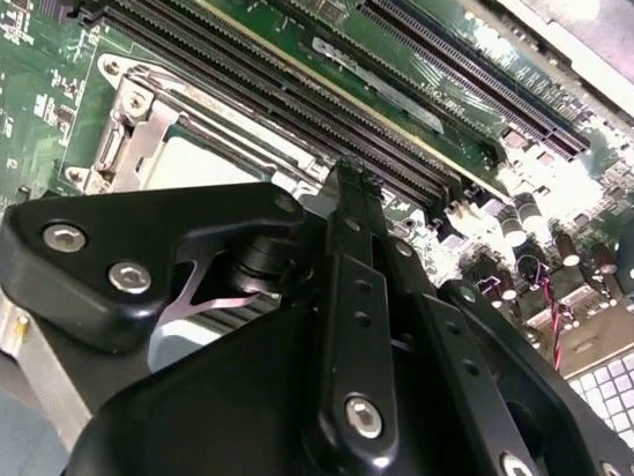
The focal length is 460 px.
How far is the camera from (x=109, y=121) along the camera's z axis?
0.537ft

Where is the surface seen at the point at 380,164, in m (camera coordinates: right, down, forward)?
(0.023, -0.027, 0.169)

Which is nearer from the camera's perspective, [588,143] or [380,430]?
[380,430]

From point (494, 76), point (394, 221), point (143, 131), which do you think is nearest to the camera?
point (494, 76)

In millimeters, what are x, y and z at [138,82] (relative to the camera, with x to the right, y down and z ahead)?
(-61, -53, 154)

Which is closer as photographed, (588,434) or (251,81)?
(588,434)

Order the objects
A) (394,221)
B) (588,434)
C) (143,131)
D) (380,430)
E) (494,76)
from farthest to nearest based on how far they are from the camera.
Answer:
(394,221) > (143,131) > (494,76) > (588,434) > (380,430)

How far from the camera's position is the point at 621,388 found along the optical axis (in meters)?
0.170

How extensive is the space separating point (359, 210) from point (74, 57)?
113 millimetres

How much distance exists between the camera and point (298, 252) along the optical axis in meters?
0.110

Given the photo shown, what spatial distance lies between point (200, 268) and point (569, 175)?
139mm

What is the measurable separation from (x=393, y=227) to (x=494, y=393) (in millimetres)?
112

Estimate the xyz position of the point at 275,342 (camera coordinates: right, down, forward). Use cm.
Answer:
(-0.7, 1.8, 7.8)

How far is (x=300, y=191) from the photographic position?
17.6 centimetres

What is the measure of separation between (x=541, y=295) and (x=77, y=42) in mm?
206

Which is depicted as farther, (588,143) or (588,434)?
(588,143)

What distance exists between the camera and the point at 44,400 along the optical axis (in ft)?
0.234

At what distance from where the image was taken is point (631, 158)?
0.160 meters

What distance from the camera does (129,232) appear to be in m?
0.080

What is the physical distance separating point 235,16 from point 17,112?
0.368 ft

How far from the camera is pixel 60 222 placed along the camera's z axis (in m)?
0.074

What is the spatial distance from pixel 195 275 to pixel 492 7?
0.074 m

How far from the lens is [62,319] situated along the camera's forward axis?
0.227 feet
